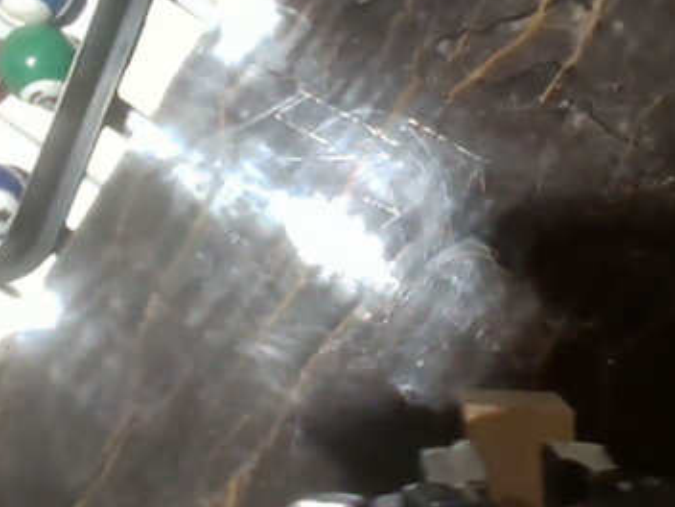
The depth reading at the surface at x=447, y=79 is 11in.
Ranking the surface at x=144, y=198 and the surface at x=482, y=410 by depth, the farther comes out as the surface at x=144, y=198.
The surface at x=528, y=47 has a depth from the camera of 11in.
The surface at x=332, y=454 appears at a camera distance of 11in.
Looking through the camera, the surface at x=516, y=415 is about 10in away.
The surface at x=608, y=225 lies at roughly 11in from the camera.
